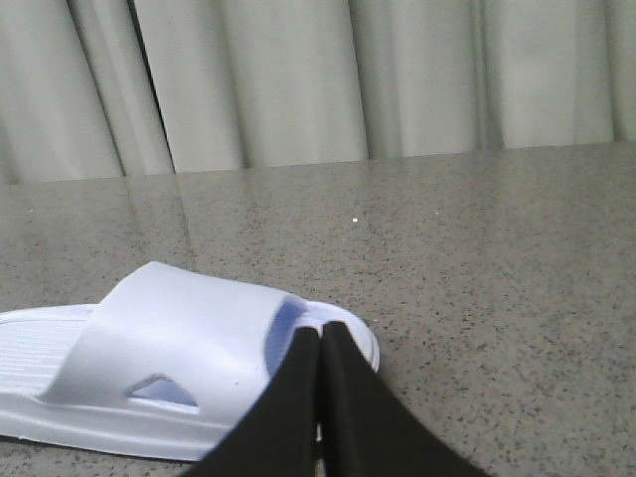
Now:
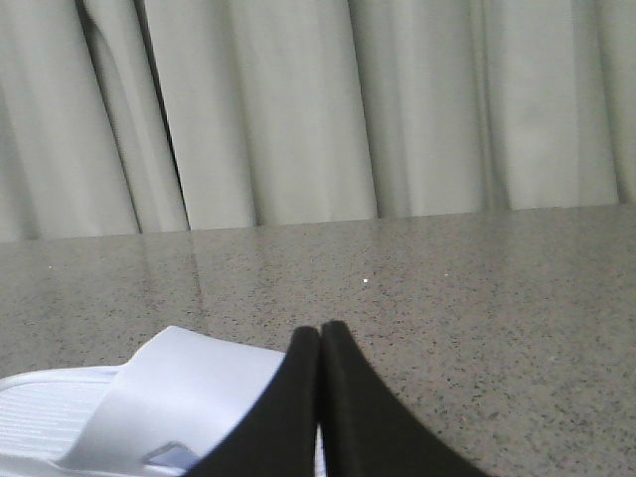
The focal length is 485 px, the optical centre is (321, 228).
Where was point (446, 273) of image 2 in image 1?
[437, 212]
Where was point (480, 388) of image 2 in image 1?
[468, 320]
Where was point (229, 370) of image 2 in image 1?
[213, 304]
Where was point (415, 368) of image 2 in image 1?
[404, 303]
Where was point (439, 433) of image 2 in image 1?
[427, 365]
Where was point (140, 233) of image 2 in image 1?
[124, 176]
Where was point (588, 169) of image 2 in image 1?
[585, 105]
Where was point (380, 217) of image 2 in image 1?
[370, 158]
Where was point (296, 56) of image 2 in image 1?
out of view
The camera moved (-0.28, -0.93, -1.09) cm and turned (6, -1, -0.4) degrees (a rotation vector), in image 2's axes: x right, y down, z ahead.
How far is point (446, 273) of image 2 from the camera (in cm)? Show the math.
In image 1: (437, 212)
Lens distortion: small
Corrected for the turn = (437, 212) rotated by (-6, 1, 0.4) degrees = (446, 264)
Shift in y = 264 - 273 = -9 px, too small to triangulate
Estimated depth: about 45.1 cm
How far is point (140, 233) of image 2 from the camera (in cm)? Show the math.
In image 1: (124, 176)
Lens distortion: small
Corrected for the turn = (124, 176) rotated by (-6, 1, 0.4) degrees = (135, 226)
Shift in y = 226 - 233 = -7 px, too small to triangulate
Estimated depth: about 71.3 cm
